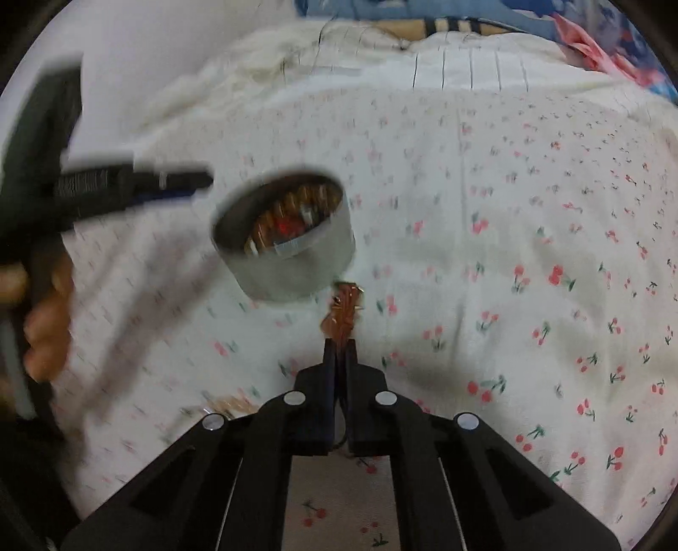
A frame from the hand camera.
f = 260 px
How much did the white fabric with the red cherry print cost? I can't tell what the fabric cost from this photo.
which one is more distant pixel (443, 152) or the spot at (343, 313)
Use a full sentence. Of pixel (443, 152) and the spot at (343, 313), the more remote from the camera is pixel (443, 152).
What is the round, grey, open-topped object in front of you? It is a round tin-like container with small colourful items inside.
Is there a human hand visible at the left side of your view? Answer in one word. Yes
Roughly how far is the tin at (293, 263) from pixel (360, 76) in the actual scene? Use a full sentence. The distance from the tin at (293, 263) to pixel (360, 76) is 48.4 cm.
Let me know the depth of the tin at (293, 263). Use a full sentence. The tin at (293, 263) lies at roughly 14.9 cm from the camera.
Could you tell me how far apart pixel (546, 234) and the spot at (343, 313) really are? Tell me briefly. Pixel (546, 234) and the spot at (343, 313) are 14.4 cm apart.
